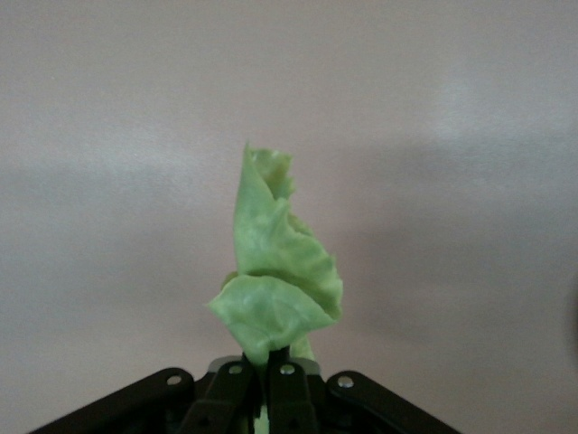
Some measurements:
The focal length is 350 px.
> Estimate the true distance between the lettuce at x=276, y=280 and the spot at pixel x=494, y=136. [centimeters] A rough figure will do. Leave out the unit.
24
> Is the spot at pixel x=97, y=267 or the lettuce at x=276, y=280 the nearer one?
lettuce at x=276, y=280
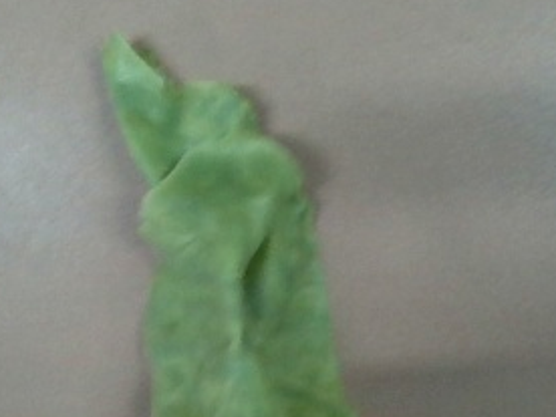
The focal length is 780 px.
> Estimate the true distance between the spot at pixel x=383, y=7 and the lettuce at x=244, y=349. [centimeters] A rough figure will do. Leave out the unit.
11
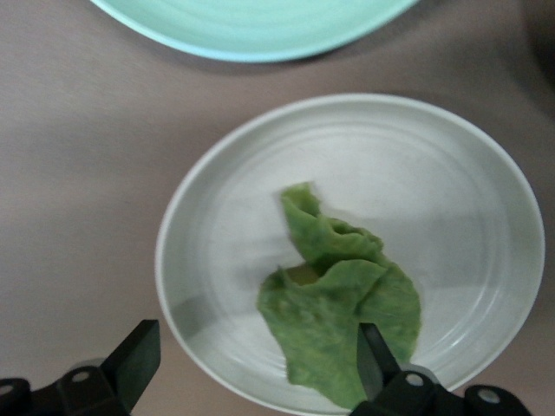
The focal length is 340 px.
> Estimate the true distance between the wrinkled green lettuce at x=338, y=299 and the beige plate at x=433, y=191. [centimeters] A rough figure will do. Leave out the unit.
8
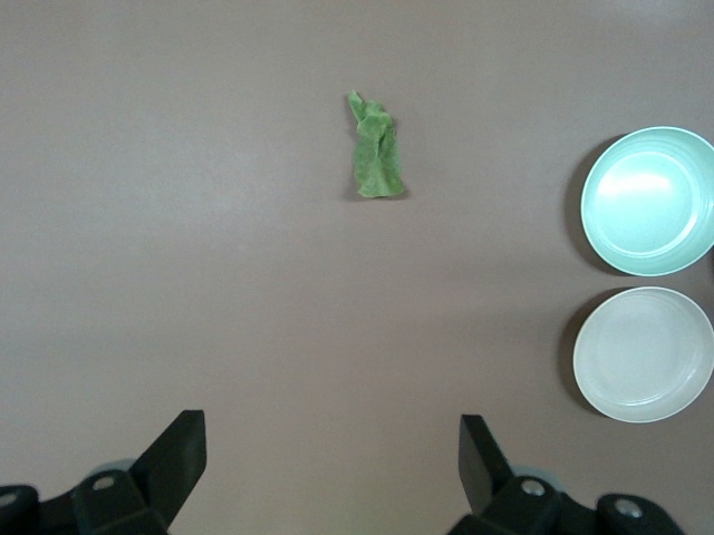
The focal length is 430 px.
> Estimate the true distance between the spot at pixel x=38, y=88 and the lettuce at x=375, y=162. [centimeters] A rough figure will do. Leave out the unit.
48
